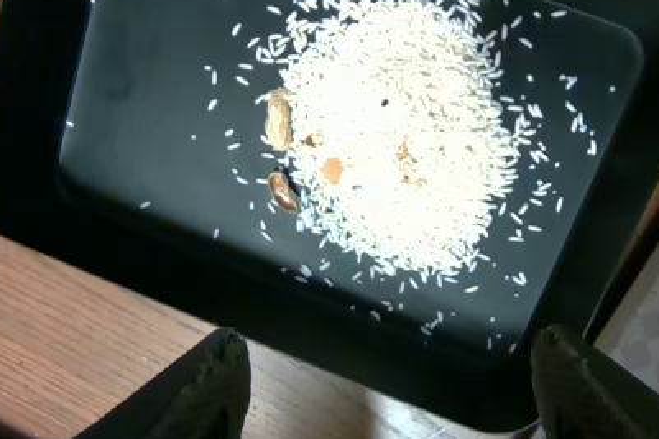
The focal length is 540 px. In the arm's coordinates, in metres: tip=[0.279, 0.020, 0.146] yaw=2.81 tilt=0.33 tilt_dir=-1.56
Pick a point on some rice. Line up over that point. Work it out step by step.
Rice: at (390, 158)
Going straight down, the gripper lands at: (421, 193)
Offset right in the picture: about -0.015 m
Offset up in the picture: about 0.016 m
Picture right, in the arm's axes = (cos(yaw), sin(yaw)) = (cos(2.81), sin(2.81)) = (-0.946, 0.326)
Picture up, in the arm's axes = (-sin(yaw), cos(yaw)) = (-0.326, -0.946)
Move = offset right * picture right + offset up * picture up = -0.015 * (-0.946, 0.326) + 0.016 * (-0.326, -0.946) = (0.009, -0.020) m
Goal = tip + move = (0.279, 0.020) + (0.009, -0.020) = (0.288, 0.000) m
Distance to move = sqrt(0.009^2 + (-0.020)^2) = 0.022 m
Lined up before moving (within 0.02 m)? 0.022 >= 0.02, so no
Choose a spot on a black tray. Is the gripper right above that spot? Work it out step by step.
Black tray: at (36, 183)
Going straight down, the gripper lands at: (421, 193)
Offset right in the picture: about -0.193 m
Offset up in the picture: about -0.001 m
Picture right, in the arm's axes = (cos(yaw), sin(yaw)) = (cos(2.81), sin(2.81)) = (-0.946, 0.326)
Picture up, in the arm's axes = (-sin(yaw), cos(yaw)) = (-0.326, -0.946)
Move = offset right * picture right + offset up * picture up = -0.193 * (-0.946, 0.326) + (-0.001) * (-0.326, -0.946) = (0.183, -0.062) m
Goal = tip + move = (0.279, 0.020) + (0.183, -0.062) = (0.462, -0.042) m
Distance to move = sqrt(0.183^2 + (-0.062)^2) = 0.193 m
Lined up (within 0.02 m)? 0.193 >= 0.02, so no
